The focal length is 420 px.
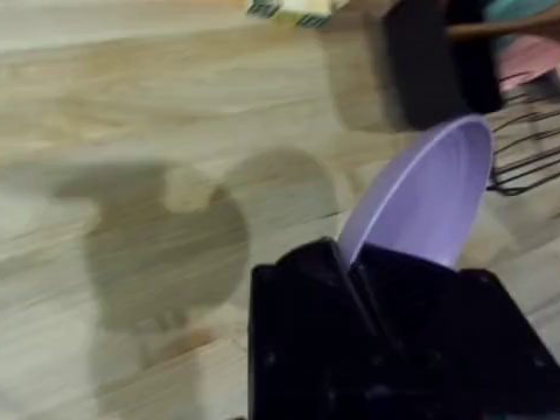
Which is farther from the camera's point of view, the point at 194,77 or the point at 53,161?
the point at 194,77

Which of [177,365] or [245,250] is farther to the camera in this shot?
[245,250]

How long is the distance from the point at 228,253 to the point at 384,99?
0.283 m

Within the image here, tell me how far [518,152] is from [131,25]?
0.558 metres

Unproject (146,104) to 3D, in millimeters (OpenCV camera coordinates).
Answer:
(-136, -107, 422)

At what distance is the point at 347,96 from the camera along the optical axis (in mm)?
528

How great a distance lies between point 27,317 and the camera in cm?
36.4

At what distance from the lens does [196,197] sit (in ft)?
1.440

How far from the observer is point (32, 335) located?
14.36 inches

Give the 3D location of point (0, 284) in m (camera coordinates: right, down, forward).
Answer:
(-0.248, 0.066, 0.356)

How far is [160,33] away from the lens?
433mm

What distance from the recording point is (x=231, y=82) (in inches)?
18.26

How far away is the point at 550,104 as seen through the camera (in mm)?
688

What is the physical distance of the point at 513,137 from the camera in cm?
65.1

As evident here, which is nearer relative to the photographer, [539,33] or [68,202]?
[68,202]

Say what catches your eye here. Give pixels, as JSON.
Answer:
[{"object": "plate", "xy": [422, 193]}]

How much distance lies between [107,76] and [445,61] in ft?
1.101

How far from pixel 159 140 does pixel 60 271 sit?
0.158 metres
